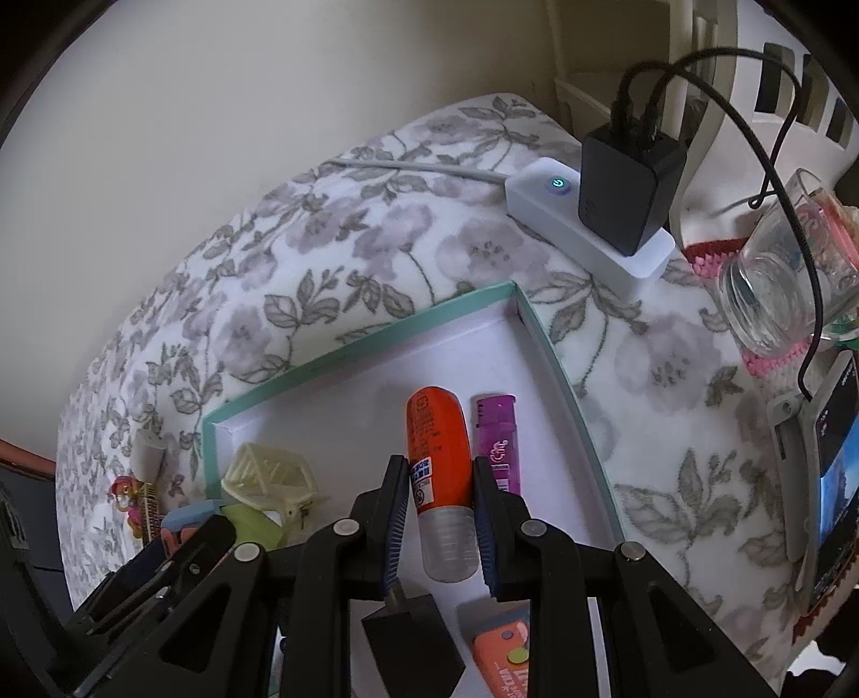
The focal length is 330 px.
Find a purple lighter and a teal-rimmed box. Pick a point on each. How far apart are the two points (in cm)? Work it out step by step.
Purple lighter: pixel (496, 420), depth ≈ 15.9 cm
Teal-rimmed box: pixel (455, 308), depth ≈ 17.2 cm
Gap in the image plane ≈ 6.1 cm
Depth gap = 17.2 − 15.9 = 1.3 cm
Total distance = √(gap in the image plane² + depth gap²) = √(6.1² + 1.3²) = 6.2 cm
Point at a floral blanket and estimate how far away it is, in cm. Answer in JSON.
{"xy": [341, 253], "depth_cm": 24.4}
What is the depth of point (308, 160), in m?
0.316
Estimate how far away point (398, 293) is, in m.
0.216
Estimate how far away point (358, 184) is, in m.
0.270
